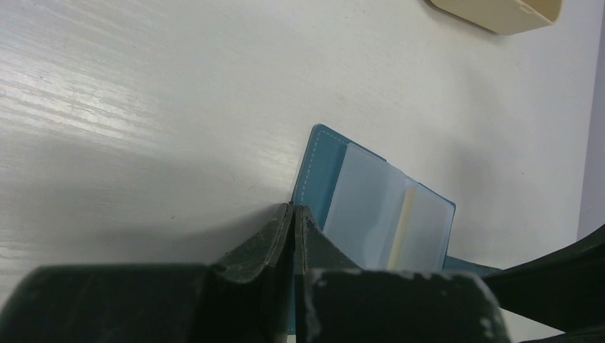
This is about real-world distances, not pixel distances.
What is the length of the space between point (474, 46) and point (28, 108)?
308 mm

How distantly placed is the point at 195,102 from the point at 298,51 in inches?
2.36

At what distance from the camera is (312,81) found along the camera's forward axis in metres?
0.16

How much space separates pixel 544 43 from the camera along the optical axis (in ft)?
1.30

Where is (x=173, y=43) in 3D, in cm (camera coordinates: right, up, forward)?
(-5.1, 5.0, 11.6)

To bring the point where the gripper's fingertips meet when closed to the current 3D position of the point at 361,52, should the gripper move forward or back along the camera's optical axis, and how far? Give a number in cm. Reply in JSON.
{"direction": "forward", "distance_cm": 3.2}

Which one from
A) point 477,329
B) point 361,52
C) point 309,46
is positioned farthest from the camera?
point 361,52

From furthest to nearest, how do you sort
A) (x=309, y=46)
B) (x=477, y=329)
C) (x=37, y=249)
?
(x=309, y=46)
(x=37, y=249)
(x=477, y=329)

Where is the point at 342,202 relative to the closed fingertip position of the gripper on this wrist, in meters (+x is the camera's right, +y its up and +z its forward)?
(0.025, 0.001, 0.026)

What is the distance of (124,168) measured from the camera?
0.355ft

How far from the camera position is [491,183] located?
0.31m

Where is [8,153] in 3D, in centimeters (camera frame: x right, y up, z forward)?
(-8.7, 0.6, 8.9)

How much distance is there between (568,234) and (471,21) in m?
0.48

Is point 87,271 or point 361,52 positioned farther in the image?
point 361,52

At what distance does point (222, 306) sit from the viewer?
0.146 feet

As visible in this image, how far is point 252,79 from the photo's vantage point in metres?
0.14

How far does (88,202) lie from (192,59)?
64 millimetres

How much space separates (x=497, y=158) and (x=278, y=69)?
275mm

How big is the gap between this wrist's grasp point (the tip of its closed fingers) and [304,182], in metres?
0.02

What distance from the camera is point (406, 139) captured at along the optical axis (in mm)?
215

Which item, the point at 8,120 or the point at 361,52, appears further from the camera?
the point at 361,52

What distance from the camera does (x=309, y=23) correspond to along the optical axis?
15.7 centimetres

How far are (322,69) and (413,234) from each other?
0.13 meters

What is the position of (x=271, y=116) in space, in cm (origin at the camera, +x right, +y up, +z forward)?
(-1.7, 2.8, 14.6)

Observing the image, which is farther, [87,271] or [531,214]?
[531,214]

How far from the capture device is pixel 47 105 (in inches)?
3.71

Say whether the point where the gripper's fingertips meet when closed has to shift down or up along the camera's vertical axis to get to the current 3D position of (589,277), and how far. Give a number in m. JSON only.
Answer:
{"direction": "down", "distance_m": 0.046}
